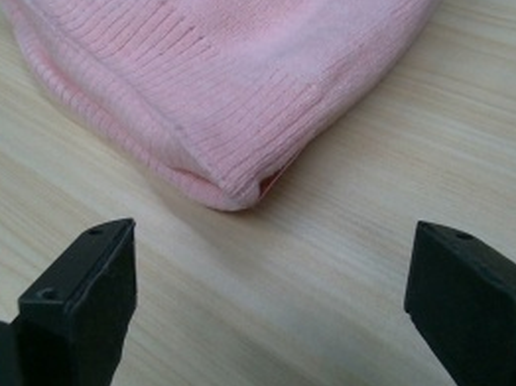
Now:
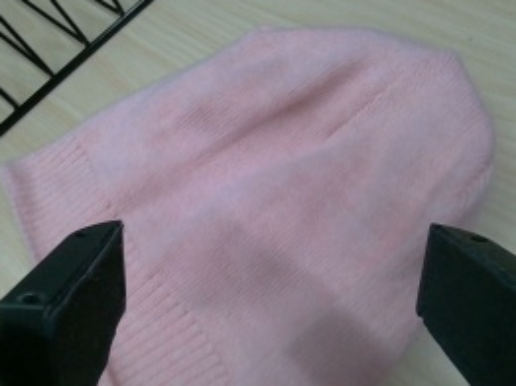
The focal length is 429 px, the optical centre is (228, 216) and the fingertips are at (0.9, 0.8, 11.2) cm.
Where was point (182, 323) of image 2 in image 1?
[197, 48]
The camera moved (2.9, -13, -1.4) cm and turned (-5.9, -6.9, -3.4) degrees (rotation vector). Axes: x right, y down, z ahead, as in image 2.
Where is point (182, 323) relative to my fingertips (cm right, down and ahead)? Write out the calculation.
In image 1: (197, 48)
Lens distortion: small
Without the rotation = (197, 48) rotated by (5.9, 6.9, 3.4) degrees = (260, -5)
Shift in y = -5 - 323 = -328 px
Pixels from centre = -5 - 216 = -221 px
Depth = (focal length × move down - pixels from centre × move ahead) / shift = (429 × (-13) - (-221) × (-1.4)) / (-328) = (-5577 - 309.4) / (-328) = -5886.4 / (-328) = 17.9 cm
Right of the camera = (x - centre x) × depth / focal length = (182 - 228) × 17.9 / 429 = -1.9 cm
Down from the camera = (y - centre y) × depth / focal length = (323 - 216) × 17.9 / 429 = 4.5 cm
From the fingertips = (right, down, depth) - fingertips = (-1.9, 4.5, 17.9) - (0.9, 0.8, 11.2) = (-2.8, 3.7, 6.7) cm
Is that point where the fingertips would close? no
